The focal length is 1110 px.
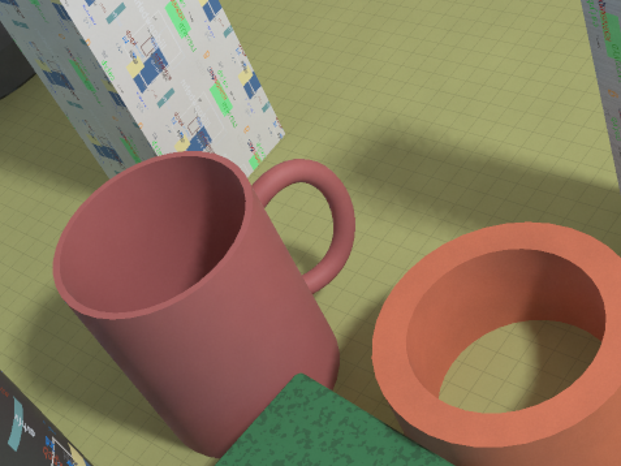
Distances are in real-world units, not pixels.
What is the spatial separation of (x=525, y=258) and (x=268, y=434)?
0.406 feet

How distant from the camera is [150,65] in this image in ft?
1.730

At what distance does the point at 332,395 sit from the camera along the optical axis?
17.36 inches

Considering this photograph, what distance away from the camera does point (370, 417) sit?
0.428 m

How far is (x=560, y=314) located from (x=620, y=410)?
0.079m

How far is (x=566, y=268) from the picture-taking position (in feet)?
1.422

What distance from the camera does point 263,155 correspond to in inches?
23.75

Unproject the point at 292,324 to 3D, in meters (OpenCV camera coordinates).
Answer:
(-0.007, 0.037, 0.451)

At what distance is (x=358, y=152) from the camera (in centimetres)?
58.2

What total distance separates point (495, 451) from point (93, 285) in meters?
0.183

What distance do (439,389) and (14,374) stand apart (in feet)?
0.740

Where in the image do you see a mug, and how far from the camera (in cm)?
(221, 320), 42.0 cm

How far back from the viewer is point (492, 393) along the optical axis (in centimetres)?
45.7

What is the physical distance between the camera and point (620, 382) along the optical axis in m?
0.385

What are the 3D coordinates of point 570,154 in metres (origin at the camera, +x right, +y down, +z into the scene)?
(0.124, -0.037, 0.530)
